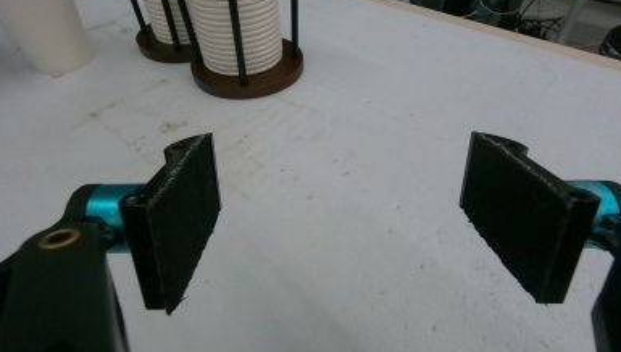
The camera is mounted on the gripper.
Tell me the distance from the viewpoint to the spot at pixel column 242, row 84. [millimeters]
304 millimeters.
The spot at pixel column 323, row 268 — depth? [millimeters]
192 millimeters.
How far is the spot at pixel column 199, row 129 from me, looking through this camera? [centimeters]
28.0 centimeters.
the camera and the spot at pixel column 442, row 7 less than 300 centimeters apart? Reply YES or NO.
YES.
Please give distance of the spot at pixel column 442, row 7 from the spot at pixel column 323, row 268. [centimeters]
164.8 centimeters.
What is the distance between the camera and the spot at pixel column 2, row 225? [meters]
0.218 meters.
